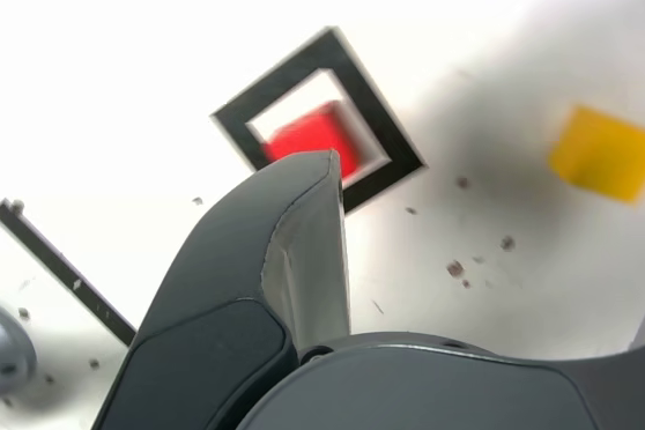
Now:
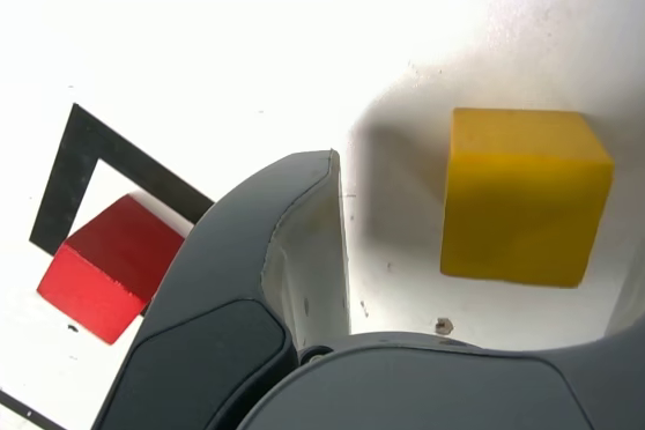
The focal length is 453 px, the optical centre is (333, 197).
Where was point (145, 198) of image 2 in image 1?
[343, 105]
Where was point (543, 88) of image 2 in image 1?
[625, 106]
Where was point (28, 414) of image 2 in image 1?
[74, 285]
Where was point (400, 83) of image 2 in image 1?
[555, 81]
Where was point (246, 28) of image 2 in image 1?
[484, 20]
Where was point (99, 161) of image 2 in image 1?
[324, 70]
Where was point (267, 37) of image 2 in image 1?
[493, 30]
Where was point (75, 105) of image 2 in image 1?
[331, 26]
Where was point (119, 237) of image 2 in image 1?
[337, 125]
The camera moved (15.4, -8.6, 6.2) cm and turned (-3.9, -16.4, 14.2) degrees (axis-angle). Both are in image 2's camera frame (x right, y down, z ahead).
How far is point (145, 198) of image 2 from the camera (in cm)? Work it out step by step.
Same point in image 1: (343, 105)
Lens distortion: small
With the camera's turn undone = (343, 105) rotated by (3.9, 16.4, -14.2) degrees = (448, 52)
Disparity in x = 448 - 145 = 303 px
Pixels from centre = 448 - 333 = 115 px
Depth = (focal length * move right - pixels from centre * move ahead) / disparity = (453 * 15.4 - 115 * 6.2) / 303 = (6976.2 - 713) / 303 = 6263.2 / 303 = 20.7 cm
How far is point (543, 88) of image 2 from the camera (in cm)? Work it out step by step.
Same point in image 1: (625, 106)
Lens distortion: small
With the camera's turn undone = (625, 106) rotated by (3.9, 16.4, -14.2) degrees = (818, -67)
Disparity in x = 818 - 543 = 275 px
Pixels from centre = 818 - 333 = 485 px
Depth = (focal length * move right - pixels from centre * move ahead) / disparity = (453 * 15.4 - 485 * 6.2) / 275 = (6976.2 - 3007) / 275 = 3969.2 / 275 = 14.4 cm
